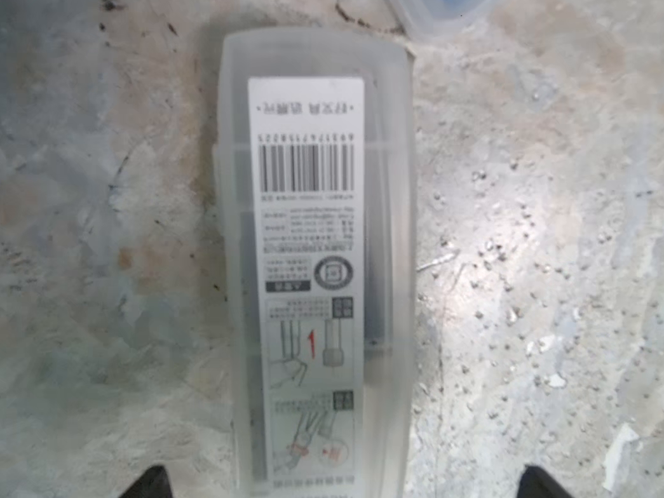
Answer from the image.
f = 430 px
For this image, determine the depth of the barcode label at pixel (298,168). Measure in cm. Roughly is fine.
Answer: about 9 centimeters
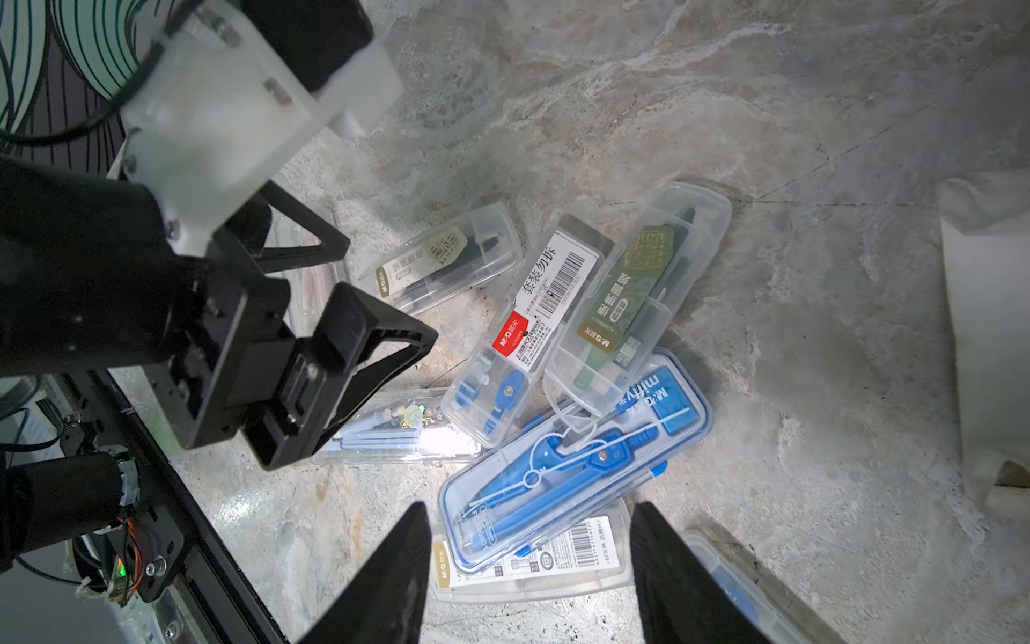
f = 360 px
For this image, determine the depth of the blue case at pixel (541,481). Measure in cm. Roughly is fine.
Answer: about 20 centimeters
